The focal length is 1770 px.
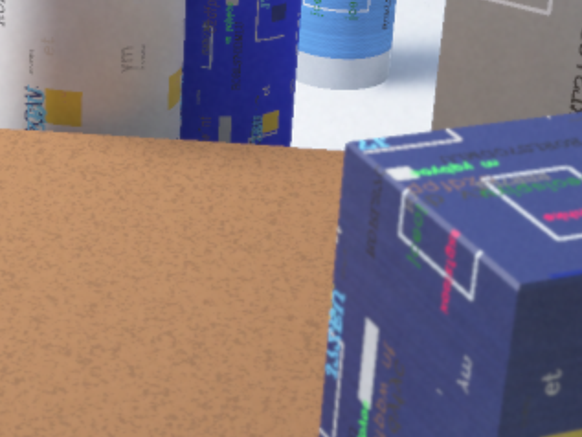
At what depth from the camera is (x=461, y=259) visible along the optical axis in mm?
308

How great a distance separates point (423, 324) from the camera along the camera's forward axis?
0.32 metres

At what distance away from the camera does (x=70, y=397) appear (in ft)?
1.48

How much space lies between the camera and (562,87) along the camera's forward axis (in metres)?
0.56

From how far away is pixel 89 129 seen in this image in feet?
2.01

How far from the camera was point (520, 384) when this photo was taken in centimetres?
30.2

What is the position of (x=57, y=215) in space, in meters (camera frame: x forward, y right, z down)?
(0.548, -0.072, -0.001)

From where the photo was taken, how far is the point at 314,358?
0.48 meters

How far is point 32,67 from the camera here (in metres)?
0.60

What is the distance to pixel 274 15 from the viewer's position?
0.65 meters
